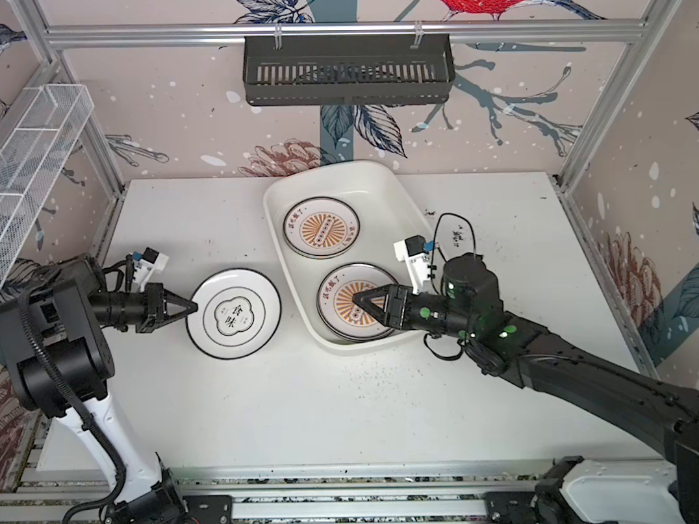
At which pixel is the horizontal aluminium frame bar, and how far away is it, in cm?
(593, 32), 94.1 cm
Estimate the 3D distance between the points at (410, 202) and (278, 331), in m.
0.428
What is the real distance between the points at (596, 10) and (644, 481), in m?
0.842
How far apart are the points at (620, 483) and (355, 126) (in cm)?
86.0
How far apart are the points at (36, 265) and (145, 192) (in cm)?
35.3
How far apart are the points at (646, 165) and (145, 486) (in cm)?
106.1
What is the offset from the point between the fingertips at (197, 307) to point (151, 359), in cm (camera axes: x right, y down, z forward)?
-8.0, 9.3, -2.0
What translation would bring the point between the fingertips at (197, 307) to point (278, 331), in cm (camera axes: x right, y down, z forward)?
15.7, 3.6, -4.0
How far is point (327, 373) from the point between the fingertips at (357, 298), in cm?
21.1
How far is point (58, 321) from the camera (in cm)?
57.0
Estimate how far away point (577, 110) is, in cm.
111.1
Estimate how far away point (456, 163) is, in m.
1.242
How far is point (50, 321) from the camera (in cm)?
56.6
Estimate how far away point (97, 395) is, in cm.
54.1
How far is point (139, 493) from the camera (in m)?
0.636
